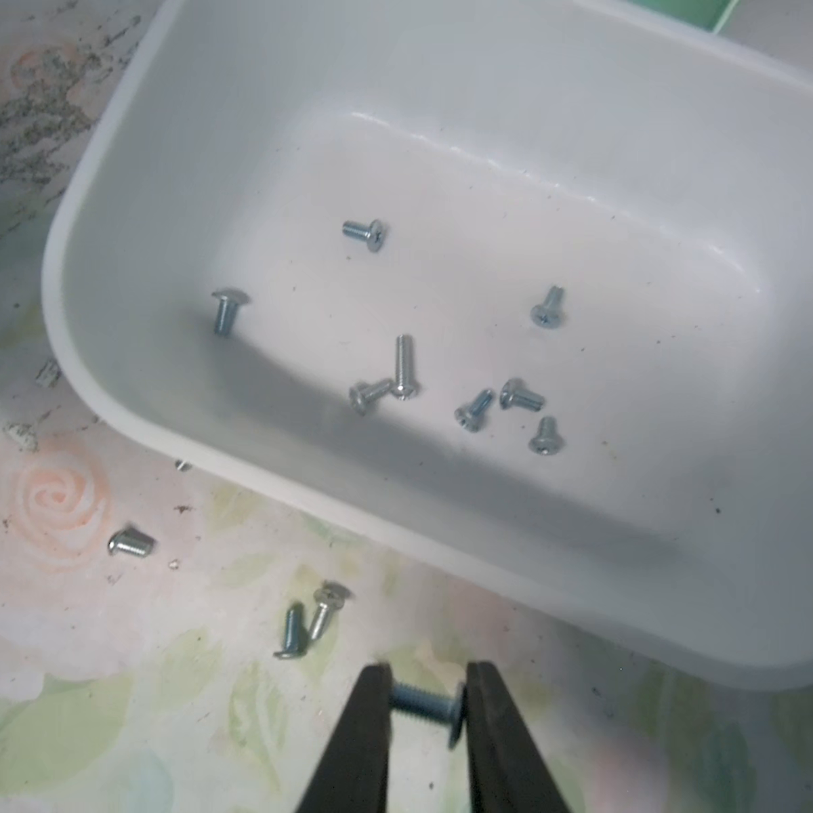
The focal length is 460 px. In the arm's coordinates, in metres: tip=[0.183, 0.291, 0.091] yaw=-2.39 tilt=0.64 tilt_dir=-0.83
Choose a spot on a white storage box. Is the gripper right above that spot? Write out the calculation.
White storage box: pixel (64, 232)
Spot straight below the gripper: (415, 600)
Gap right in the image ≈ -0.093 m
Gap up in the image ≈ 0.099 m
Image right, in the arm's axes = (cos(yaw), sin(yaw)) = (cos(-2.39), sin(-2.39)) = (-0.731, -0.683)
Image up, in the arm's axes = (-sin(yaw), cos(yaw)) = (0.683, -0.731)
Move = gap right · image right + gap up · image up = -0.093 · (-0.731, -0.683) + 0.099 · (0.683, -0.731) = (0.136, -0.009) m
Target = tip + move = (0.183, 0.291) + (0.136, -0.009) = (0.319, 0.282) m
Distance to move = √(0.136² + (-0.009)²) = 0.136 m
Lined up (within 0.02 m)? 0.136 ≥ 0.02, so no
